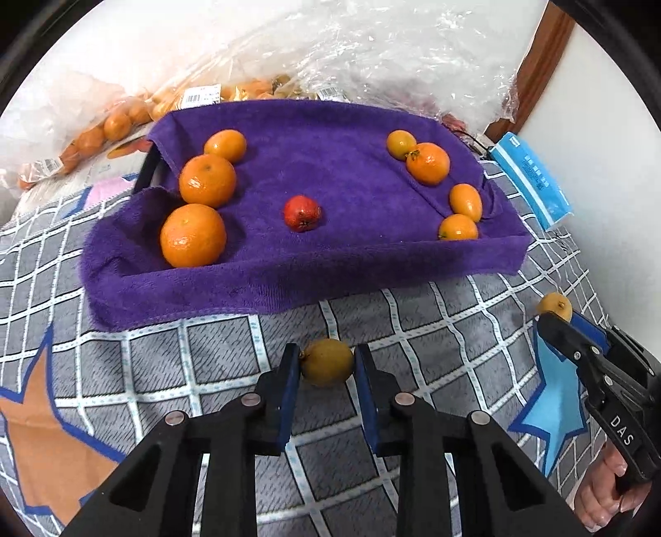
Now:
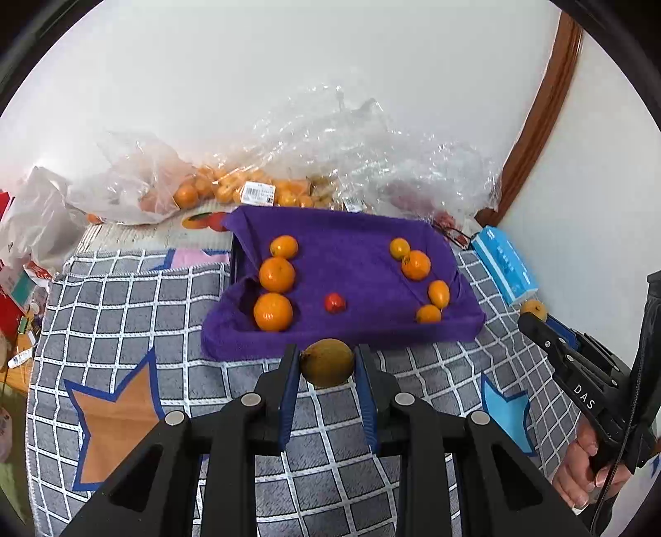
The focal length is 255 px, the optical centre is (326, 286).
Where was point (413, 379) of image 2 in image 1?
[445, 336]
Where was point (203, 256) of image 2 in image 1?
[122, 184]
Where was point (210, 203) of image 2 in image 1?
[146, 127]
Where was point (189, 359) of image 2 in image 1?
[81, 333]
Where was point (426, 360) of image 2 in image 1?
[461, 302]
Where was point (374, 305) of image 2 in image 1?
[370, 216]
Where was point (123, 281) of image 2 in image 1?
[36, 243]
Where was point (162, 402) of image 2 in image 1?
[57, 402]
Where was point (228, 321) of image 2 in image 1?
[109, 260]
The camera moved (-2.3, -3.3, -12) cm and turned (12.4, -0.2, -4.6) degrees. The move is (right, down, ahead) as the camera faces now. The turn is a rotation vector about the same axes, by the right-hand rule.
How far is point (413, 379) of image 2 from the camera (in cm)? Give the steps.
Same point in image 1: (445, 336)
Lens distortion: too large to triangulate
Estimated depth ≈ 26.4 cm
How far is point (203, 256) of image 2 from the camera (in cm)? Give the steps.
Same point in image 1: (122, 184)
Lens distortion: too large to triangulate
Estimated depth ≈ 30.4 cm
